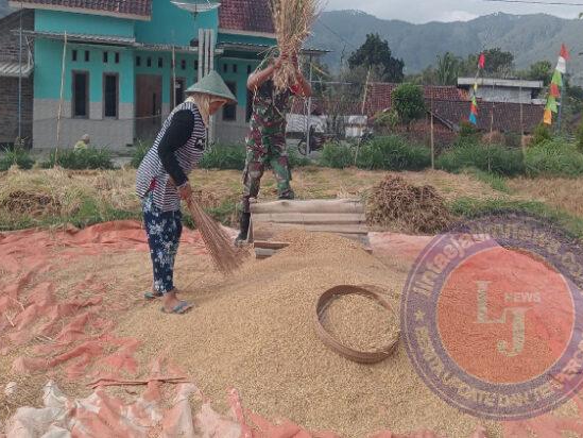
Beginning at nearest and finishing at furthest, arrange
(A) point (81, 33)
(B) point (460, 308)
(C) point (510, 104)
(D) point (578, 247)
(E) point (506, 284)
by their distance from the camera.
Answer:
(B) point (460, 308) → (E) point (506, 284) → (D) point (578, 247) → (A) point (81, 33) → (C) point (510, 104)

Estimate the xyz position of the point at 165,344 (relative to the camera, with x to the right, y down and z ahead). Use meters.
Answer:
(-0.61, 0.61, 3.18)

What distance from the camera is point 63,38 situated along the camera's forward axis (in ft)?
43.4

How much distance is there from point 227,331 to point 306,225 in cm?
170

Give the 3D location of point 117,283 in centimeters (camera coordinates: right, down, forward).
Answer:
(-113, 42, 425)

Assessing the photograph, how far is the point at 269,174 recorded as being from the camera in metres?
9.54

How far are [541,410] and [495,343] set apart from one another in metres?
0.41

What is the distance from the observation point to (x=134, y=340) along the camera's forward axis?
3.26 metres

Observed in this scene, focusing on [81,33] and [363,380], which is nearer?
[363,380]

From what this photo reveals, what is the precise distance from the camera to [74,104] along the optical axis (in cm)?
1408

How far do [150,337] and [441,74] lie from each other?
30.2 m

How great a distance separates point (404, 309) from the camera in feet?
10.4

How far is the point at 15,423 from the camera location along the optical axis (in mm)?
2437

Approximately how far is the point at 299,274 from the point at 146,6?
1191 cm

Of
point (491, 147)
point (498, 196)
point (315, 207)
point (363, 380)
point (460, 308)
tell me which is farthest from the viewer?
point (491, 147)

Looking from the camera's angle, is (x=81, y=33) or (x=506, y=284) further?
(x=81, y=33)

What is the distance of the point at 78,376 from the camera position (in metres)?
2.96

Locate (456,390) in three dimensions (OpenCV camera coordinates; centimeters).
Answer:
(70, 73, 280)

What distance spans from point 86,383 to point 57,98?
12.2 meters

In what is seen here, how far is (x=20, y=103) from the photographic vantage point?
1359 centimetres

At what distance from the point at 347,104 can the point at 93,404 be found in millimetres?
12605

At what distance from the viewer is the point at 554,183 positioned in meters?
10.2
